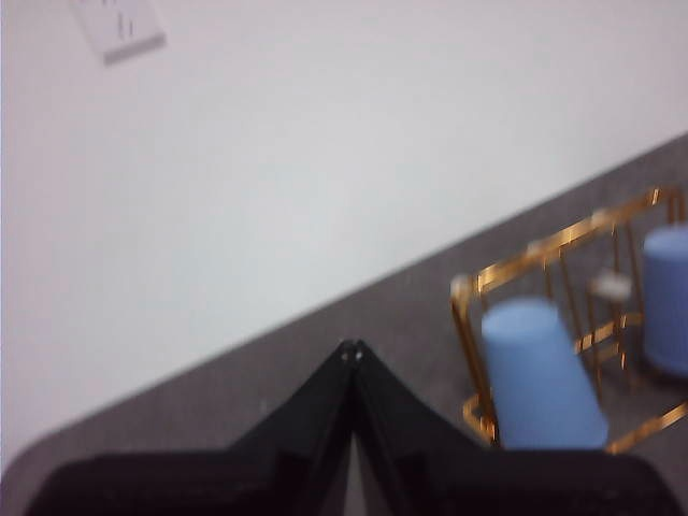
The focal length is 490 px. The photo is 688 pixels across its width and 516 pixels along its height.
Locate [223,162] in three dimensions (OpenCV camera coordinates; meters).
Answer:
(-0.186, -0.139, 0.707)

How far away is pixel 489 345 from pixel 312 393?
11.33 inches

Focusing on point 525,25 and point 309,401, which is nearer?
point 309,401

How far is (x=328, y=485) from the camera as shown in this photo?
0.09m

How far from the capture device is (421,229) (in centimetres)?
84.9

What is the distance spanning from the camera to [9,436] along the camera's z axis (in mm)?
703

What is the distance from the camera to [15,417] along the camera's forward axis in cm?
70.0

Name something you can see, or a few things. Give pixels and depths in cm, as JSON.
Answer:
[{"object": "rack", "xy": [558, 245], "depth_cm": 41.9}]

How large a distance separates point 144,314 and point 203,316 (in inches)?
3.29

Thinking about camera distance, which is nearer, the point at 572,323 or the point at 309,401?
the point at 309,401

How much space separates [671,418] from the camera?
0.42 meters

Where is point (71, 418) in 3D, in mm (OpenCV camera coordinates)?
(-416, 238, 727)

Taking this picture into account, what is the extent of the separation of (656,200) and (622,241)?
25.8 centimetres

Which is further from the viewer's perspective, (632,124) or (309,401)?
(632,124)

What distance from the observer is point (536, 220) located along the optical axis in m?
0.83

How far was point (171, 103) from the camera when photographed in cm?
66.5

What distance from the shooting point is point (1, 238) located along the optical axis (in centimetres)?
63.7

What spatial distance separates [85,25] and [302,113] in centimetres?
29.3
